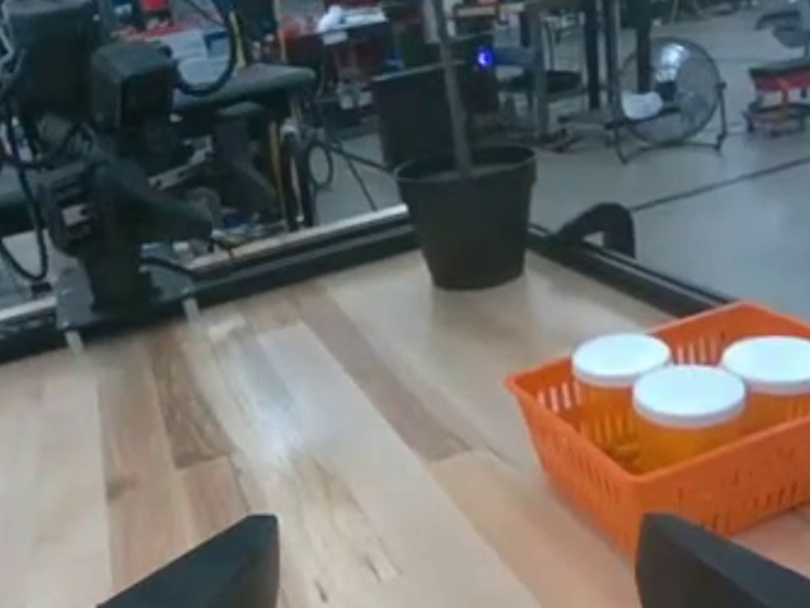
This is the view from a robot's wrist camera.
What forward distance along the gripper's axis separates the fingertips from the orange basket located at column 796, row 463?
roughly 20.8 centimeters
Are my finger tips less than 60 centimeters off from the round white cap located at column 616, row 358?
yep
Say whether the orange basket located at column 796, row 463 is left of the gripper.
nope
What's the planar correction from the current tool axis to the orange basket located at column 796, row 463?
right by 16.2 centimeters and down by 8.2 centimeters
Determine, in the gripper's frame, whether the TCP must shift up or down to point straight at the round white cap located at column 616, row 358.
down
